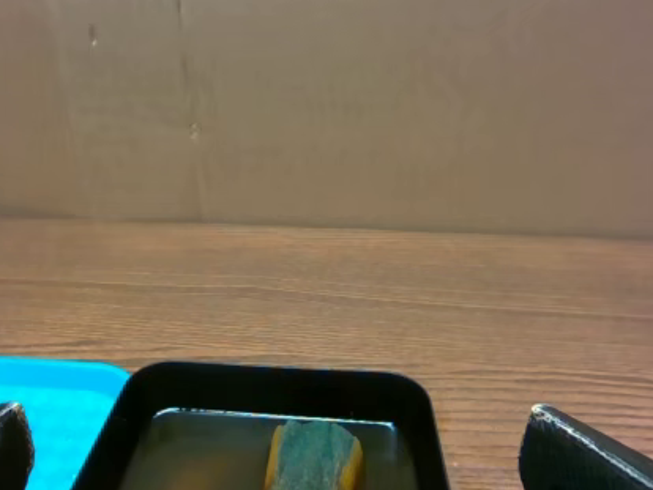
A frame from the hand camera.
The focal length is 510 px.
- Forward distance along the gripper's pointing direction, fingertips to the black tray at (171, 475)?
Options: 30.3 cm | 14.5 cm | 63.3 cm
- 14.5 cm
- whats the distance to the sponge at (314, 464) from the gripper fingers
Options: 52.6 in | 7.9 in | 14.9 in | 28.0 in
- 7.9 in
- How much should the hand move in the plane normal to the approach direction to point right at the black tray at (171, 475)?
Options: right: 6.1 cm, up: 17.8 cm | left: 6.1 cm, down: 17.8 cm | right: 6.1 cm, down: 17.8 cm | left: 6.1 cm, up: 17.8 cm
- left: 6.1 cm, down: 17.8 cm
